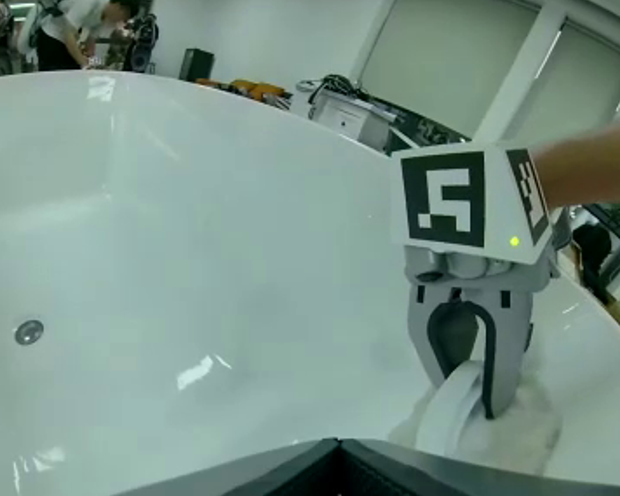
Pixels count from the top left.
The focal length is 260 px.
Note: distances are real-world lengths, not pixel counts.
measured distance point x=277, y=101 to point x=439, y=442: 346 cm
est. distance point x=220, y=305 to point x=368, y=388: 32 cm
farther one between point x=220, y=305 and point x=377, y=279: point x=220, y=305
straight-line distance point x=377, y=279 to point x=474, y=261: 18 cm
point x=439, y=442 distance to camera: 13 cm
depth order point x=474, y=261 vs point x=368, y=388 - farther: point x=368, y=388
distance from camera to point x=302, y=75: 325 cm
